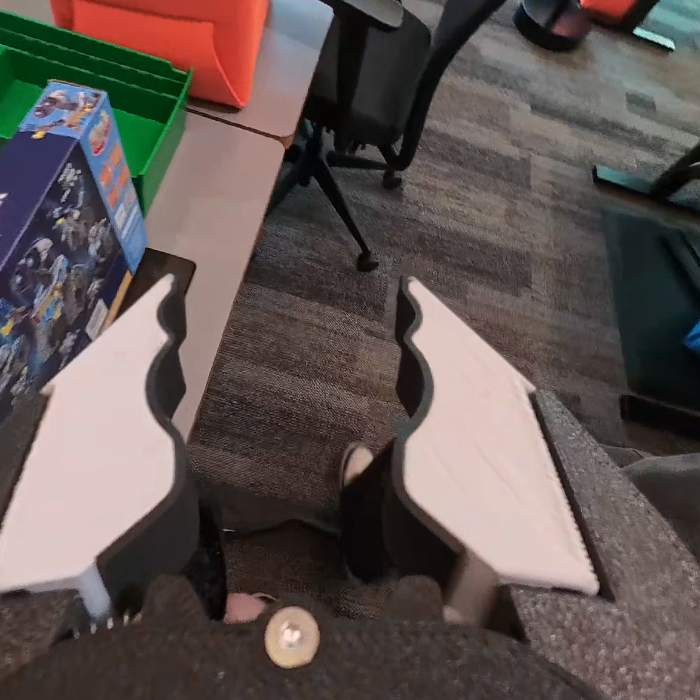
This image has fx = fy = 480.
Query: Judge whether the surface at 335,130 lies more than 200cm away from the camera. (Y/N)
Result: N.
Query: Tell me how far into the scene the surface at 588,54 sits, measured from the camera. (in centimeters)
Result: Roughly 249.2cm.
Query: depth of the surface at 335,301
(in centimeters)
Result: Roughly 147.8cm.
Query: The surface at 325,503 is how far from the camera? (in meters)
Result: Roughly 1.235m.
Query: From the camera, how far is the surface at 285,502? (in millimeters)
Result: Roughly 1204mm.
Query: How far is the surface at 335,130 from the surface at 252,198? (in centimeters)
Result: Roughly 42.1cm.
